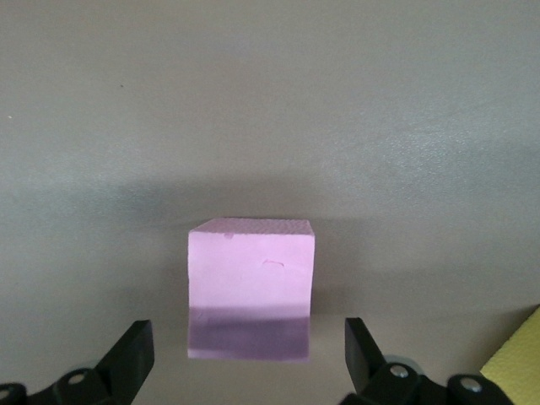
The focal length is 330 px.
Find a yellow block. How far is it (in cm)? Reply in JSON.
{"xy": [515, 363], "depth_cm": 19.2}
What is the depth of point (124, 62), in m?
0.209
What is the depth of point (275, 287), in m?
0.155
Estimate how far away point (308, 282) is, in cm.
15.4
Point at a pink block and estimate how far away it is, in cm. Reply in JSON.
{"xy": [251, 278], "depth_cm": 15.5}
